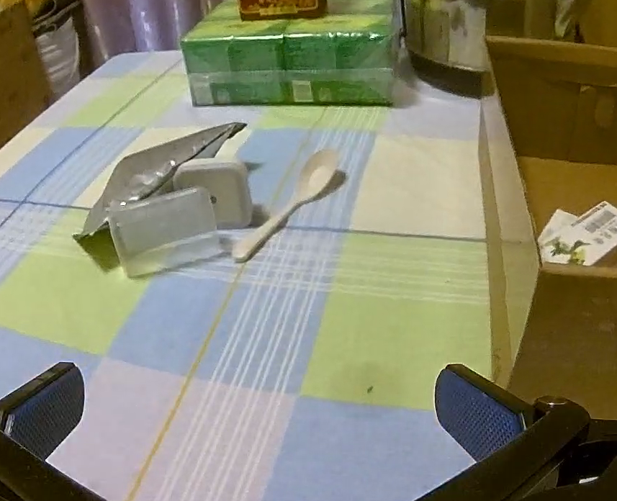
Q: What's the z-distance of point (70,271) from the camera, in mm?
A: 433 mm
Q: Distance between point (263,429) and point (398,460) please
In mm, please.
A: 81 mm
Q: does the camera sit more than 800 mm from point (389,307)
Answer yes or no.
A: No
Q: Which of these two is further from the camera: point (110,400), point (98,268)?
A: Point (98,268)
